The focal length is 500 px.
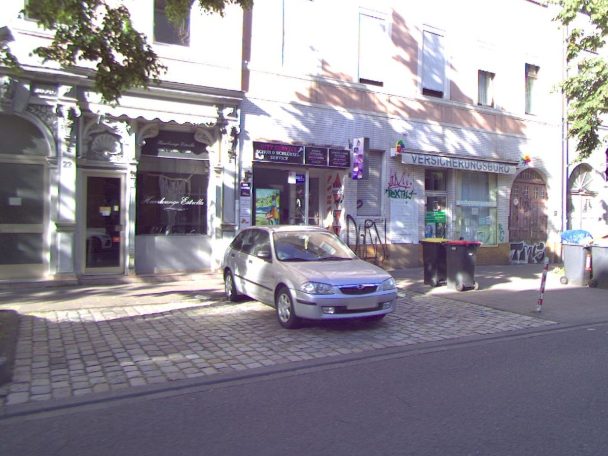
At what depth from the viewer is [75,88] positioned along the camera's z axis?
10915 mm

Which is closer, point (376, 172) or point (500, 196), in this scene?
point (376, 172)

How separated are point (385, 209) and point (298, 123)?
12.1 ft

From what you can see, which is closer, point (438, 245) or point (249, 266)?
point (249, 266)

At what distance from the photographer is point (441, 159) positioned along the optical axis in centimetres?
1547

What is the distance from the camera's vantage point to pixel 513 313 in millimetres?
8206

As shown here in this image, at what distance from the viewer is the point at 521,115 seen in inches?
700

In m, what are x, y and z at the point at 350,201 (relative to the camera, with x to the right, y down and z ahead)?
(1.36, -0.73, 14.33)

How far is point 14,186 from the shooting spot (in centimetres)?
1080

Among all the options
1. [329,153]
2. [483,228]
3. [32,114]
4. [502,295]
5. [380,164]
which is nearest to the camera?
[502,295]

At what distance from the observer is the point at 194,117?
11.9 metres

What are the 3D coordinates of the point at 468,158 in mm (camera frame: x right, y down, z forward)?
(5396, -2204, 16102)

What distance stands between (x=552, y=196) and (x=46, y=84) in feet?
55.8

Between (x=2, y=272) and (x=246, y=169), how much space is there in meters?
5.68

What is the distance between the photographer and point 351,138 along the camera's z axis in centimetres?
1390

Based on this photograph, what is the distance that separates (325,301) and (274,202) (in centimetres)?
694

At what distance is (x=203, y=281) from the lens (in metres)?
11.4

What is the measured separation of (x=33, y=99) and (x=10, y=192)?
193 cm

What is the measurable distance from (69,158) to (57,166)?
0.97 feet

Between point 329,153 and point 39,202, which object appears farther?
point 329,153

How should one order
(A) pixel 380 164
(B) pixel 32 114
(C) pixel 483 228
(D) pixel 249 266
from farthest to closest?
(C) pixel 483 228 > (A) pixel 380 164 > (B) pixel 32 114 > (D) pixel 249 266

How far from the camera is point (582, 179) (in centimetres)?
2026

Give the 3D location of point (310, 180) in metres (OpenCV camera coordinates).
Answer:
(0.22, -1.45, 15.78)
